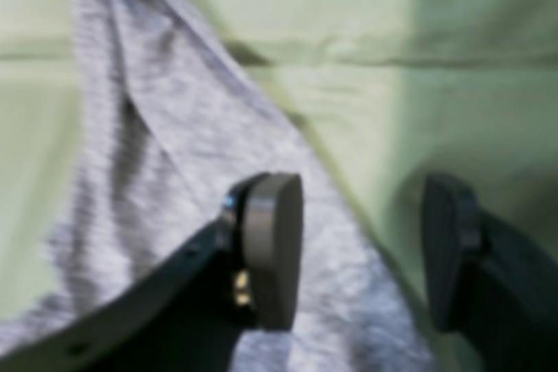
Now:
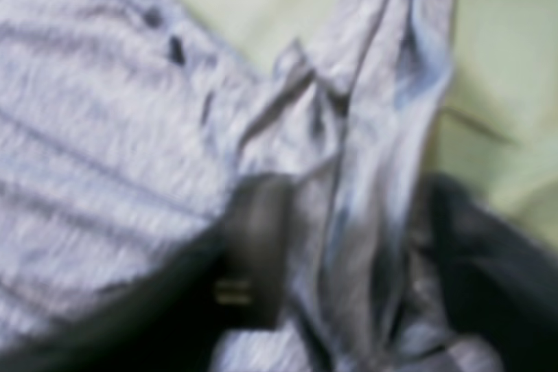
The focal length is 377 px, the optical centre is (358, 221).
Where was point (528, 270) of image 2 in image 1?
on the gripper
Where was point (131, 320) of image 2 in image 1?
on the gripper
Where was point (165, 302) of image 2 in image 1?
on the gripper
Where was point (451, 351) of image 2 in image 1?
out of view
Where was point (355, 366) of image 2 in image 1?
out of view
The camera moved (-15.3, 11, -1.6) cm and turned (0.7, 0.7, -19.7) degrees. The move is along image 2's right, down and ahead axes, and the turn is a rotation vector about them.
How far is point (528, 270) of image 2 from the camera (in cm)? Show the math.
Match in image 1: it moves with the camera, so can't triangulate
Estimated depth ≈ 7.2 cm
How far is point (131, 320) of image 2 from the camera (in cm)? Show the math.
Match in image 1: it moves with the camera, so can't triangulate
Estimated depth ≈ 6.1 cm
